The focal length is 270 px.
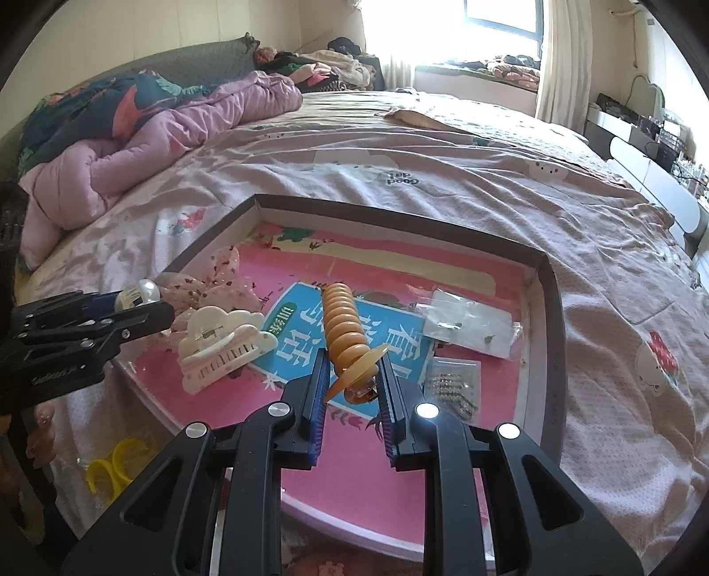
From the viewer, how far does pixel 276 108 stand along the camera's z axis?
2.952 feet

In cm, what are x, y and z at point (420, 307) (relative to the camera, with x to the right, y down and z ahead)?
(5.2, 1.3, 20.2)

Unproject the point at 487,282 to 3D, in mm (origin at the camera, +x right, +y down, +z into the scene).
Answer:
(117, -7, 215)

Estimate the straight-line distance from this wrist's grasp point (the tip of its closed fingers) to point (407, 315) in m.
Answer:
0.080

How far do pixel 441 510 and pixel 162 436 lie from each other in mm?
183

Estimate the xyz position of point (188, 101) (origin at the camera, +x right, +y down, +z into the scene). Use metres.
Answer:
(-0.561, -0.650, 0.639)

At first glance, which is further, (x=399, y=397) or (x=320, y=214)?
(x=320, y=214)

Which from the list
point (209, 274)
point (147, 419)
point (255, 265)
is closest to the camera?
point (147, 419)

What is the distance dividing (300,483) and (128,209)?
23.09 inches

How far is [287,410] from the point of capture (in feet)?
0.247

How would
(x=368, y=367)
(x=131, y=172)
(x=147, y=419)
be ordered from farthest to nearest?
(x=131, y=172), (x=147, y=419), (x=368, y=367)

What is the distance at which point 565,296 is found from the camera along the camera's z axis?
7.29 inches

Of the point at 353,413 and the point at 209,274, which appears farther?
the point at 209,274

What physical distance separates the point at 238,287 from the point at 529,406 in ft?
0.715

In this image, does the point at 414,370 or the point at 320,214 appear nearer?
the point at 414,370

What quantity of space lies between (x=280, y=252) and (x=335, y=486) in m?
0.211

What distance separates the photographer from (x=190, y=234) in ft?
0.972

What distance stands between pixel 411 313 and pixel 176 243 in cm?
28.6

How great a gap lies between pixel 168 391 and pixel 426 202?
334 mm

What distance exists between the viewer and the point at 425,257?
0.775 feet

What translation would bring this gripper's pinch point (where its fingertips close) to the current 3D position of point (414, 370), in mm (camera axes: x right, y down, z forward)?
(39, 14, 37)

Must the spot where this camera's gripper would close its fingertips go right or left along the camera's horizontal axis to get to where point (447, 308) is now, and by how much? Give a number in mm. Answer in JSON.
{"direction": "right", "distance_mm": 66}

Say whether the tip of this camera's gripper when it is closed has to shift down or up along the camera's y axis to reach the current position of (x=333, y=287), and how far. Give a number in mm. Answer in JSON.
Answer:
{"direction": "up", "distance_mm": 38}

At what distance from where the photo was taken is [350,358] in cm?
10.7

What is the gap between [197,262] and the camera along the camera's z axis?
230mm

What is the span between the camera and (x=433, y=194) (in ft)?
1.074

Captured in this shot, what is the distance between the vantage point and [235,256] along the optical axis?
0.222 m
